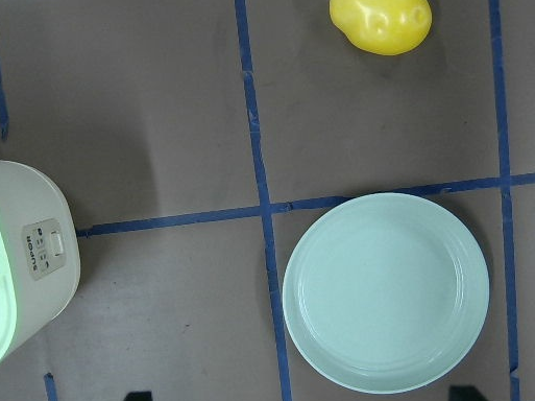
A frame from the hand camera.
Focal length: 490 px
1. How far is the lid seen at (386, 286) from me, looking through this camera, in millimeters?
I'd say 491 millimeters.
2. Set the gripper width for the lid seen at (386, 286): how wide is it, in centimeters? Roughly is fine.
20 centimeters, roughly.
